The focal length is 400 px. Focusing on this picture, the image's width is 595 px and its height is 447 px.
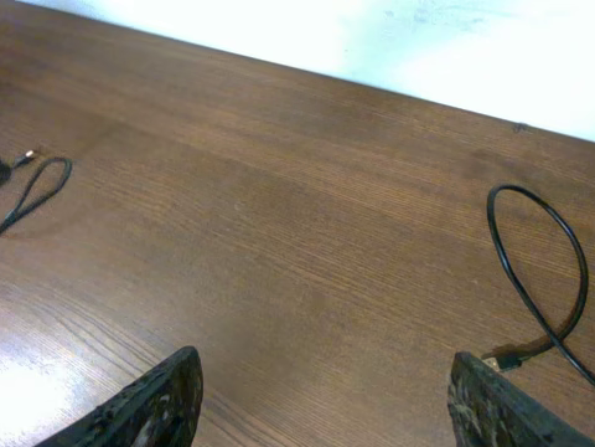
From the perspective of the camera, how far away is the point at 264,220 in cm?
47.3

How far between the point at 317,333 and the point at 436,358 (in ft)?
0.389

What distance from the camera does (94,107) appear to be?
0.620 m

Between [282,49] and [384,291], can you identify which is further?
[282,49]

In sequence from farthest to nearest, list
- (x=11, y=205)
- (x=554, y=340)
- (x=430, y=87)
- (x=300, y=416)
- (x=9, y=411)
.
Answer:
(x=11, y=205) > (x=9, y=411) > (x=430, y=87) > (x=300, y=416) > (x=554, y=340)

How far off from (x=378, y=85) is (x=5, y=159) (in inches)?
22.10

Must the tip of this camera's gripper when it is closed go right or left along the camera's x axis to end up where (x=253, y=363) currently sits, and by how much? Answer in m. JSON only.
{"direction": "left", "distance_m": 0.052}

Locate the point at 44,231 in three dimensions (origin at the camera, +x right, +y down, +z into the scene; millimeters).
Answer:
(-338, 11, 564)

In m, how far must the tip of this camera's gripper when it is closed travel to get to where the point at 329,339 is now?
0.323

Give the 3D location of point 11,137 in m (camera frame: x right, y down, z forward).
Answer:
(-0.437, -0.133, 0.649)

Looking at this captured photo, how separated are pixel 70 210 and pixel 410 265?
0.454 metres

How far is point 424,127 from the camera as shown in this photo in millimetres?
454

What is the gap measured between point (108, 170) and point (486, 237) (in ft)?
1.604

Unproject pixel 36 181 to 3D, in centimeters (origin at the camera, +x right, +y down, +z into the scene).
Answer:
(-37.1, -5.9, 60.0)

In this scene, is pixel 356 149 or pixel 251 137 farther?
pixel 251 137

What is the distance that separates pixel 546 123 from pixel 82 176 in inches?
23.14

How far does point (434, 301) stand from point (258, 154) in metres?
0.272

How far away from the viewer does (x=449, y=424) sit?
1.147 ft

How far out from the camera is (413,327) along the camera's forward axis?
1.267 feet

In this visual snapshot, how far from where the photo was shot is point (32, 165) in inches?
24.16

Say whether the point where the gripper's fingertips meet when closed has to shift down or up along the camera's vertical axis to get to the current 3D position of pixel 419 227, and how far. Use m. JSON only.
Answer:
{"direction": "up", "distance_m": 0.030}

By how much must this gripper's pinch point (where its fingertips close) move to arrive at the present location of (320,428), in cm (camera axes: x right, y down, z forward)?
(1.5, 16.0, 28.5)

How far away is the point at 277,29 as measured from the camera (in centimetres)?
48.0

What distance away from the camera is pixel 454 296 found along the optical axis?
1.261 ft

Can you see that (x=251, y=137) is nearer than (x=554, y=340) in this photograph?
No

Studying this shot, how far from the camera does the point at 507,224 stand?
39.2cm

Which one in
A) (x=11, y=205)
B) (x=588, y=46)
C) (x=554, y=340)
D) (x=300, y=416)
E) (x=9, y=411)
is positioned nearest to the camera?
(x=588, y=46)
